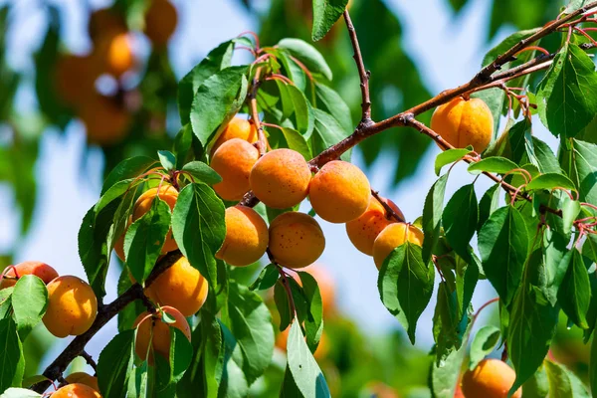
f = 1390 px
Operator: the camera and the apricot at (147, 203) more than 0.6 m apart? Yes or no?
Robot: yes
